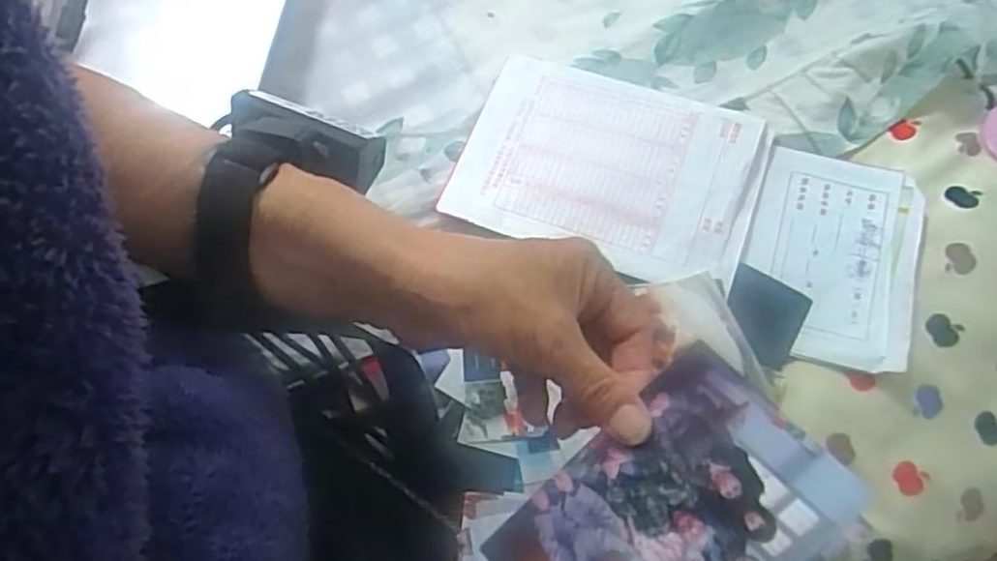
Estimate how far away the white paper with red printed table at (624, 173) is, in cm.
48.6
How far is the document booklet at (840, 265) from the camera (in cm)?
46.2
